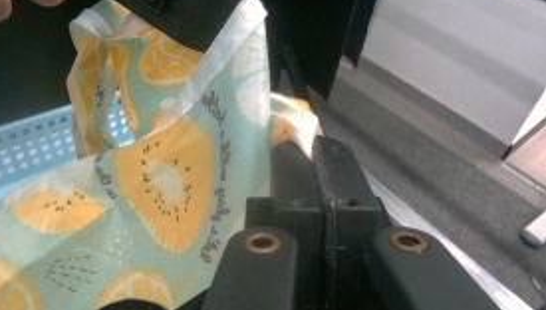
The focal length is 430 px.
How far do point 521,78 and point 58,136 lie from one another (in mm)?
1558

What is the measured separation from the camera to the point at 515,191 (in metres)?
1.59

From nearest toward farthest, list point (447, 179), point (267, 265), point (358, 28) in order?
point (267, 265), point (447, 179), point (358, 28)

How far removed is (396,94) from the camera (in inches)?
77.07

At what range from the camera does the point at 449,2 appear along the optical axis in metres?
1.63

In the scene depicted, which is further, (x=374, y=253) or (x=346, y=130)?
(x=346, y=130)

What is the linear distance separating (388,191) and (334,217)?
1.45 meters

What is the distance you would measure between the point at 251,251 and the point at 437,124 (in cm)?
190.6

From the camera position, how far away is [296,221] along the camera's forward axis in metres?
0.08

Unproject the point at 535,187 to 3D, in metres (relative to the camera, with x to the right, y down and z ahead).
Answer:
(0.976, 0.122, 1.609)

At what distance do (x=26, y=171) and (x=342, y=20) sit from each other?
119.4 centimetres

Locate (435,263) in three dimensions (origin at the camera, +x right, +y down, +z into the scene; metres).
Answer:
(0.025, 0.016, 0.066)

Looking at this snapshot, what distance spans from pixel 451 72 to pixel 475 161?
0.37m

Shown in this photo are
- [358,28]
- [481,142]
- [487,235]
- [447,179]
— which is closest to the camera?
[487,235]

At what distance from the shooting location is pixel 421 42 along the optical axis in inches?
70.56

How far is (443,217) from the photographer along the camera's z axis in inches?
57.59

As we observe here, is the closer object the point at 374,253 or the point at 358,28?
the point at 374,253

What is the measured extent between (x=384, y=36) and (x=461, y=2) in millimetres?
388

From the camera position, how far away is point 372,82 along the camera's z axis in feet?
6.60

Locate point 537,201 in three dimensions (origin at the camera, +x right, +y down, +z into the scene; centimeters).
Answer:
(95.2, 16.8, 155.8)

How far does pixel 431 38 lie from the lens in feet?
5.76

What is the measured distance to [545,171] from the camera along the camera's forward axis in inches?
66.05

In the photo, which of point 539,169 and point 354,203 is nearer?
point 354,203
